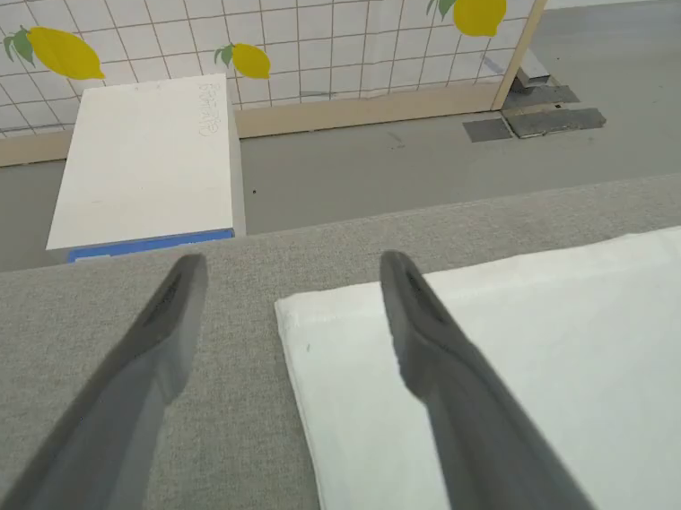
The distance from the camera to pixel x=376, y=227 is twenty-five centimetres.
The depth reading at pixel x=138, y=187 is fifty-one centimetres.
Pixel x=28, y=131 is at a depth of sixty-two centimetres.
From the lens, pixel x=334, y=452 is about eighteen centimetres away.
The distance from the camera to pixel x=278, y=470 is seventeen centimetres.
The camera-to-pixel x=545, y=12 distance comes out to eighty-three centimetres.
